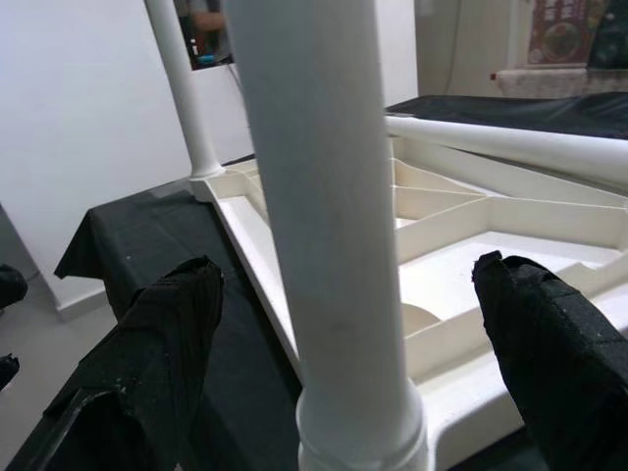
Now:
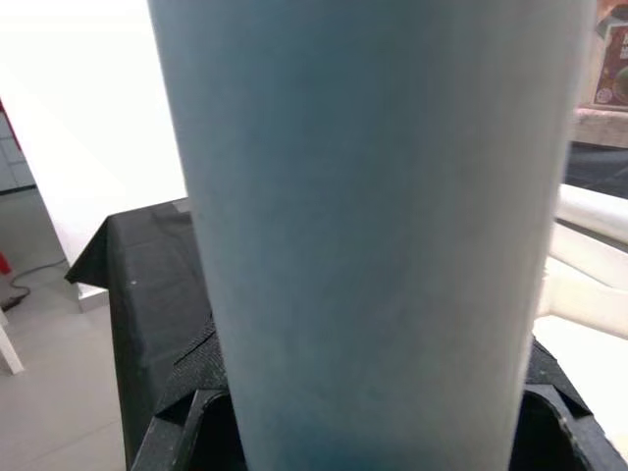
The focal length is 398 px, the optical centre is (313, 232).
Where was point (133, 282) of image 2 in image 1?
[128, 257]
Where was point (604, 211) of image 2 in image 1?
[523, 143]
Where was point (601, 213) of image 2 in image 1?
[520, 145]
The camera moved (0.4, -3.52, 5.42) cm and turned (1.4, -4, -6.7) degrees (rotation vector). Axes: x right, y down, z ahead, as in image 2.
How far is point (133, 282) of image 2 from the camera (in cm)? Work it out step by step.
Match in image 1: (128, 257)
Lens distortion: small
Without the rotation = (128, 257) rotated by (-1.4, 4, 6.7) degrees = (158, 246)
Disparity in y = 246 - 282 = -36 px
Pixels from centre = 246 - 232 = 14 px
Depth = (focal length × move down - pixels from centre × move ahead) / disparity = (398 × (-3.52) - 14 × 5.42) / (-36) = (-1400.96 - 75.88) / (-36) = -1476.84 / (-36) = 41.0 cm
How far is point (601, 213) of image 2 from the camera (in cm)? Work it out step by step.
Match in image 1: (520, 145)
Lens distortion: small
Without the rotation = (520, 145) rotated by (-1.4, 4, 6.7) degrees = (564, 179)
Disparity in x = 564 - 601 = -37 px
Pixels from centre = 564 - 313 = 251 px
Depth = (focal length × move right - pixels from centre × move ahead) / disparity = (398 × 0.4 - 251 × 5.42) / (-37) = (159.2 - 1360.42) / (-37) = -1201.22 / (-37) = 32.5 cm
